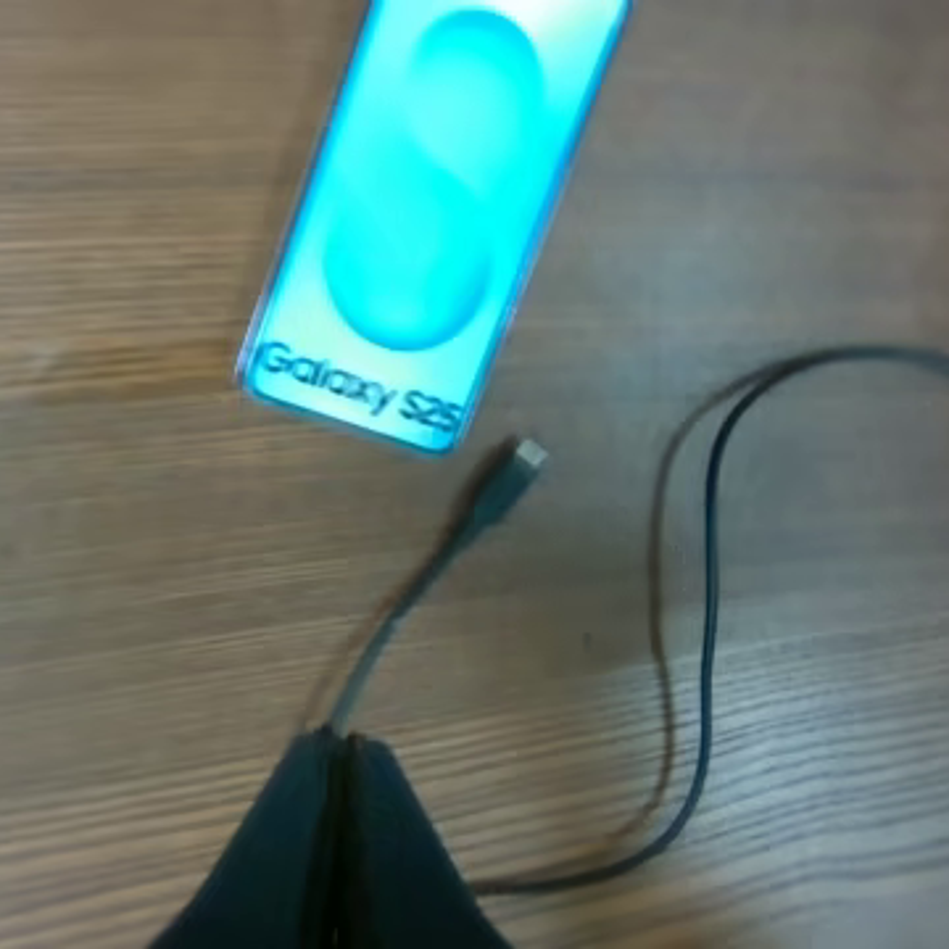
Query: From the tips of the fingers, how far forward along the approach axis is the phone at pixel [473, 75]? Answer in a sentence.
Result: In the gripper's forward direction, the gap from the tips to the phone at pixel [473, 75] measures 18.5 centimetres.
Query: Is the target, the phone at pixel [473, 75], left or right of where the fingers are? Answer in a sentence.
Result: Relative to the gripper, the phone at pixel [473, 75] is on the right.
